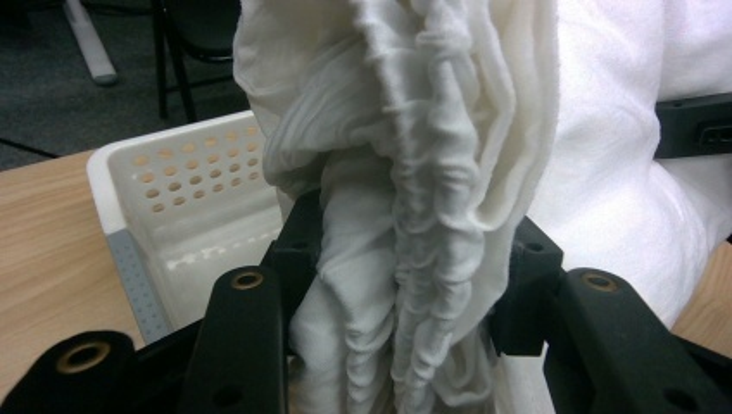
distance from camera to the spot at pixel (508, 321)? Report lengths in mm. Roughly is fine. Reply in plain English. In this image, the depth of the spot at pixel (508, 321) is roughly 77 mm.
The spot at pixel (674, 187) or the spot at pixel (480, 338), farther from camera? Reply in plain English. Given the spot at pixel (674, 187) and the spot at pixel (480, 338), the farther one from the lens is the spot at pixel (674, 187).
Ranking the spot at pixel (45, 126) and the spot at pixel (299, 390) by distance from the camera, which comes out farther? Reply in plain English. Checking the spot at pixel (45, 126) against the spot at pixel (299, 390), the farther from the camera turns out to be the spot at pixel (45, 126).
